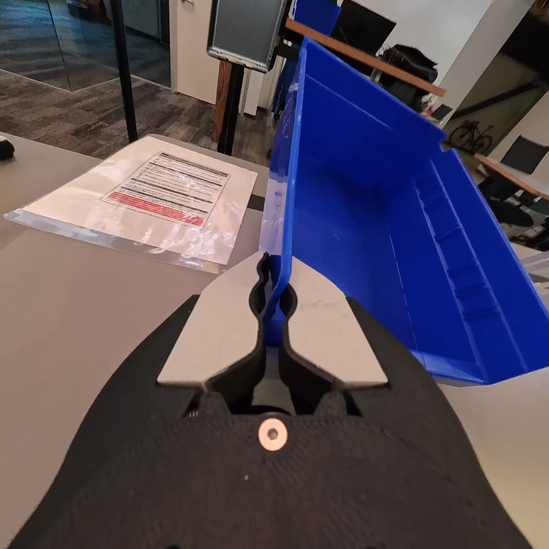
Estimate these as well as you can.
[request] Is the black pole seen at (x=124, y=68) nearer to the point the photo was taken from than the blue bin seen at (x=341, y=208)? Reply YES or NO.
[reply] NO
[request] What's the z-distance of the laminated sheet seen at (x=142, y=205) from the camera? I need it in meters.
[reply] about 0.30 meters
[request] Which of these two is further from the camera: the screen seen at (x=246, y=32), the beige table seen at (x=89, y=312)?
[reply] the screen
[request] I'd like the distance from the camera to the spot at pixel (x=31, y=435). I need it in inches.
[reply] about 5 inches
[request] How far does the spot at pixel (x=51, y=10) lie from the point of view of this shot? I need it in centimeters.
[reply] about 325 centimeters
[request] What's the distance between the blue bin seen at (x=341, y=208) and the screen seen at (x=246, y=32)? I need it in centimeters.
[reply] about 83 centimeters
